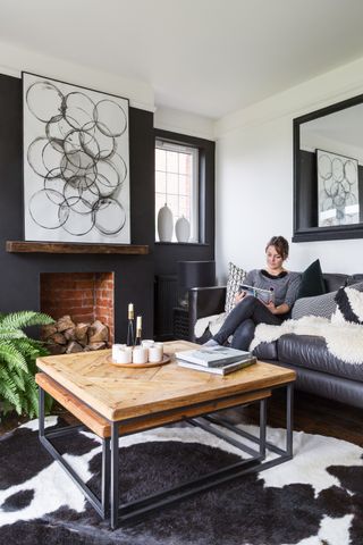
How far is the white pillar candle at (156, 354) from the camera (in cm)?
194.1
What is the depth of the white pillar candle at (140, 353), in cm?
191.2
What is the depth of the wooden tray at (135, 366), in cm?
189.7
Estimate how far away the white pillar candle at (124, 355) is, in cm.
191.5
